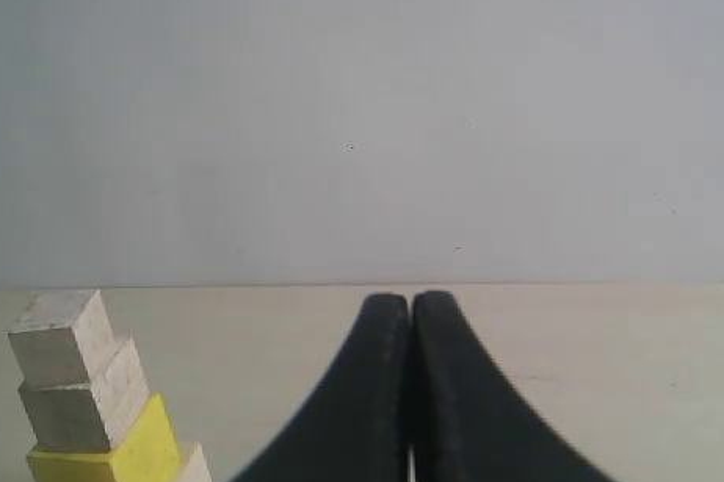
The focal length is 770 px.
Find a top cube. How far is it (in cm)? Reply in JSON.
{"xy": [63, 337], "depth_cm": 43.9}
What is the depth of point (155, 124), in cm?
82.1
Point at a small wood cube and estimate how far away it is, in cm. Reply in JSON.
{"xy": [86, 417], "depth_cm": 45.8}
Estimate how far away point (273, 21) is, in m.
0.747
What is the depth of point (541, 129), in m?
0.736
